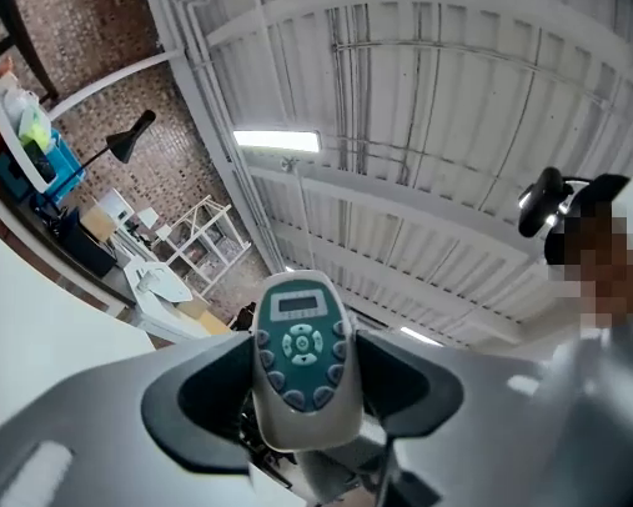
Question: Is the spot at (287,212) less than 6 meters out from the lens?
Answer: yep

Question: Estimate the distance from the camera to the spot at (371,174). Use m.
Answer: 2.13 meters from the camera.

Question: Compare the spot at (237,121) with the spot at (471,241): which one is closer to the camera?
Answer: I'd say the spot at (471,241).

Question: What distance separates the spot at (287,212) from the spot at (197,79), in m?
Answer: 2.72 meters

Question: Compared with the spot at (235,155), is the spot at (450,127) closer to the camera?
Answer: yep

